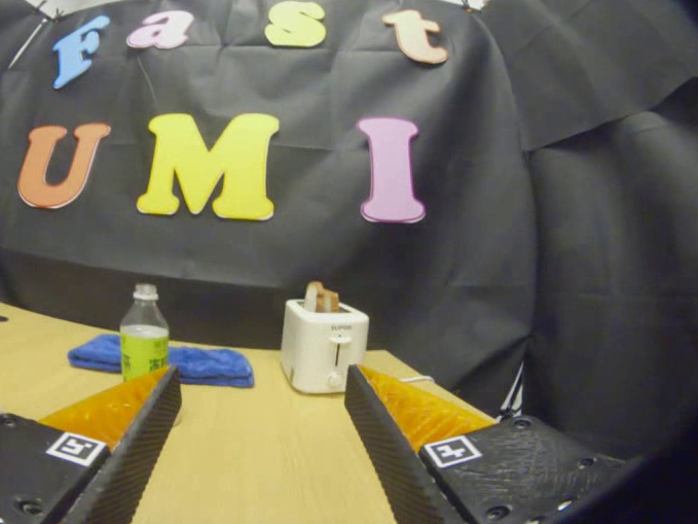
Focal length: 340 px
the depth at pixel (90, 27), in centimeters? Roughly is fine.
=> 69 cm
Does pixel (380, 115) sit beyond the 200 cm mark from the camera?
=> no
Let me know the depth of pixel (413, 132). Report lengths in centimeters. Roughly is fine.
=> 79 cm
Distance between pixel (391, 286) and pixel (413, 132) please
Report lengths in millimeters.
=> 447 mm
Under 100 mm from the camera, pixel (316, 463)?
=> no
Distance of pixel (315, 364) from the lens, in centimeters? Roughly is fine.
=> 52 cm
